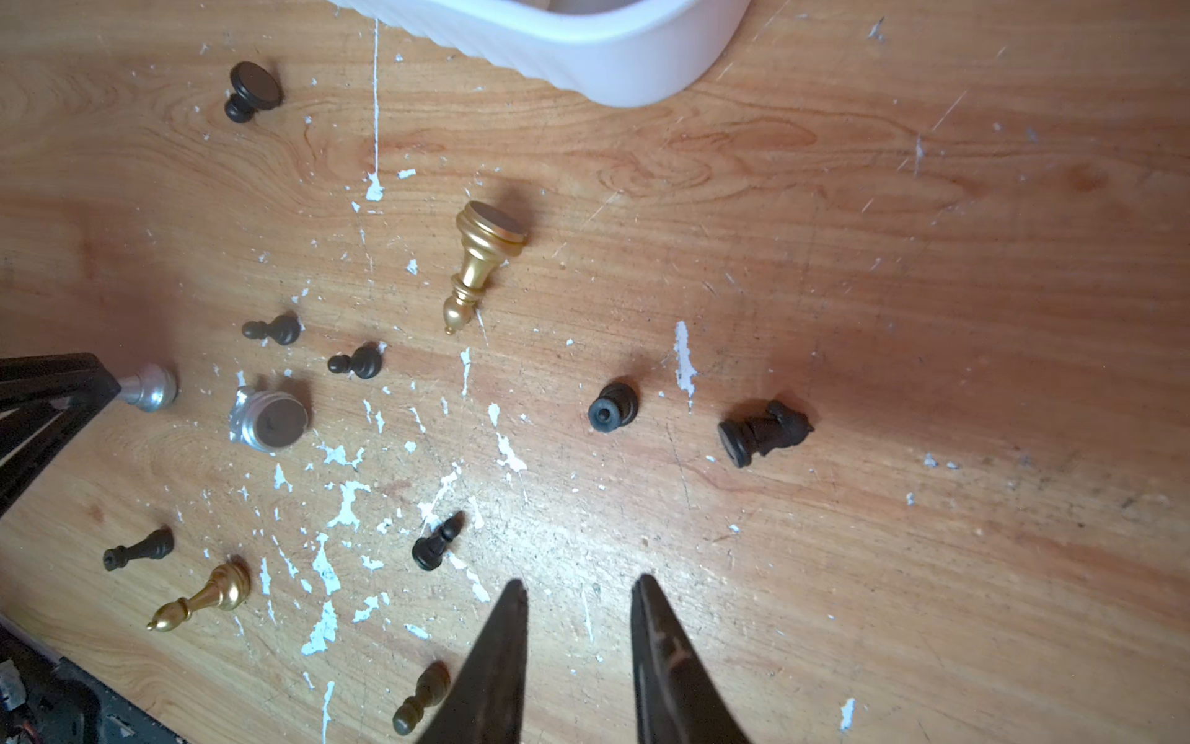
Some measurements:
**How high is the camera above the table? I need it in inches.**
7.0

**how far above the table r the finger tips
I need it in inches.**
3.5

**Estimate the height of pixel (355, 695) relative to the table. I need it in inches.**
0.0

